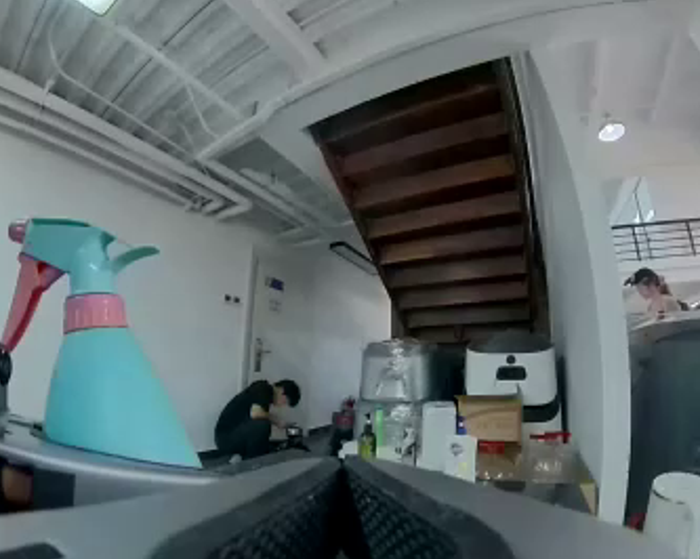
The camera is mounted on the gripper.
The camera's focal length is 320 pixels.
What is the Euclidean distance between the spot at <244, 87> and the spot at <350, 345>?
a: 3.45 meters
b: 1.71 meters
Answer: a
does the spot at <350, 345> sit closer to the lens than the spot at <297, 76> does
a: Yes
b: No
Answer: b
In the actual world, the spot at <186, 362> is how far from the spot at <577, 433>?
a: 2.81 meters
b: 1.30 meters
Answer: a
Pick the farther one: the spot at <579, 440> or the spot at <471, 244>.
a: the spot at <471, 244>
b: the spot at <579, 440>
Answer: a
